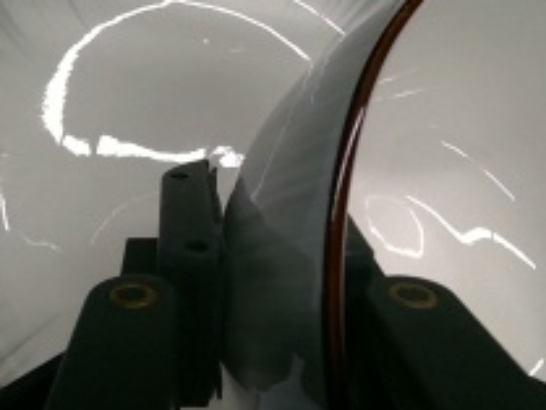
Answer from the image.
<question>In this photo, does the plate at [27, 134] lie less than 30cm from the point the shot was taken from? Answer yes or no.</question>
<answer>Yes</answer>
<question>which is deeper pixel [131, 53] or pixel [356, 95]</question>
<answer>Pixel [131, 53]</answer>
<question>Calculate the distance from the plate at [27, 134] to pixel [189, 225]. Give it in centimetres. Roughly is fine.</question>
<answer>~8cm</answer>
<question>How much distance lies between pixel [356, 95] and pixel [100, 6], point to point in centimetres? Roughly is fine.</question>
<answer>~11cm</answer>
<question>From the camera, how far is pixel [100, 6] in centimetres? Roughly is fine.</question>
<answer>~16cm</answer>
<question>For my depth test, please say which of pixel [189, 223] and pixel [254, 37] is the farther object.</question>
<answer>Pixel [254, 37]</answer>
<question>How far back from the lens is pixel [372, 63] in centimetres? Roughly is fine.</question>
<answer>~8cm</answer>
